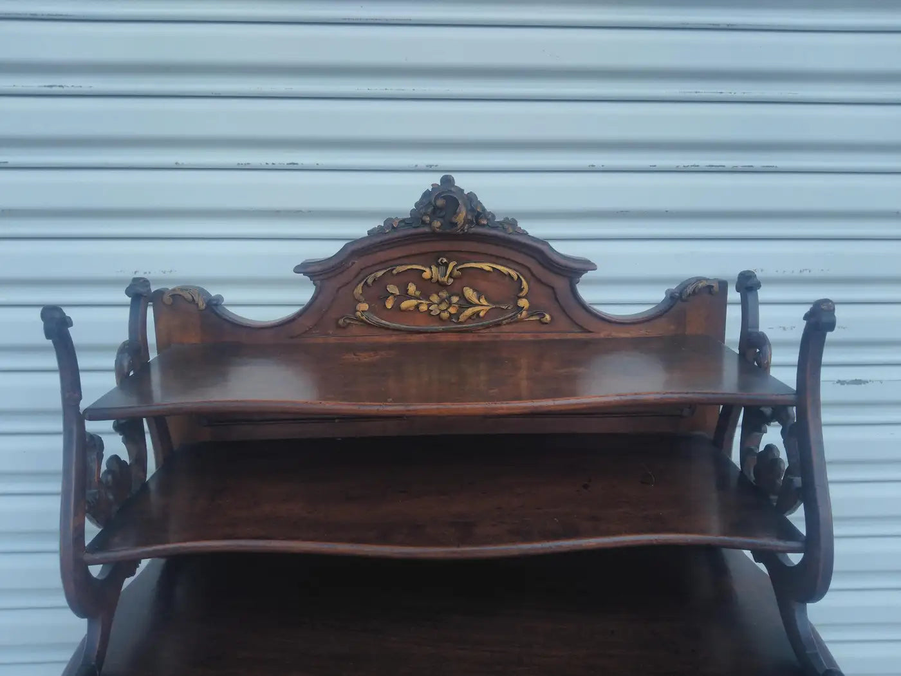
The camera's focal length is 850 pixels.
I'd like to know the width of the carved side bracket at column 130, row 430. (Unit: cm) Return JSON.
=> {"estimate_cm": 6.6}
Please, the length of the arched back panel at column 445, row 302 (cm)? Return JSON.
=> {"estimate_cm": 74.9}
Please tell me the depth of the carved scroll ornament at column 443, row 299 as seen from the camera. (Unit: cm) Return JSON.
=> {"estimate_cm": 112.7}
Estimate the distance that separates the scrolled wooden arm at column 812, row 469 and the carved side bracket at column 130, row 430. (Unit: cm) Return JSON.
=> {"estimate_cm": 81.8}
